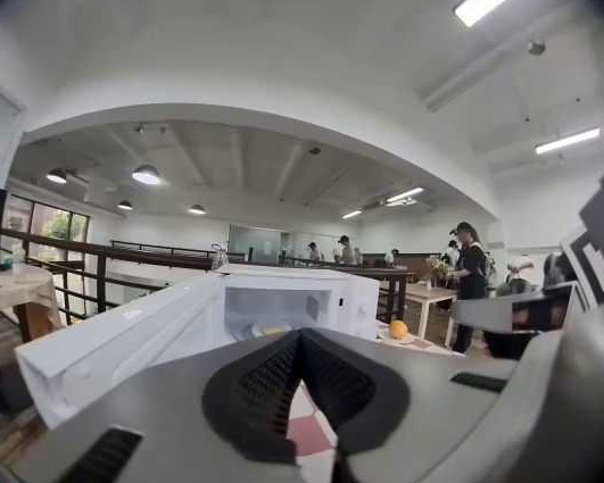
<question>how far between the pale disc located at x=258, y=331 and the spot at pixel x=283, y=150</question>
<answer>Just about 347.0 cm.</answer>
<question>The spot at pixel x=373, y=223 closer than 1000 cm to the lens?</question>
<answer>Yes</answer>
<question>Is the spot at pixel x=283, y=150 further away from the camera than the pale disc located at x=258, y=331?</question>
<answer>Yes</answer>
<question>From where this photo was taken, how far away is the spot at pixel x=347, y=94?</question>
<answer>Around 140.4 cm.</answer>
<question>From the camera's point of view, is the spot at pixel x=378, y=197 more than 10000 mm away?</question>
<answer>No</answer>
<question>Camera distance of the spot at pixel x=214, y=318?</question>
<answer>Roughly 31.0 cm from the viewpoint.</answer>
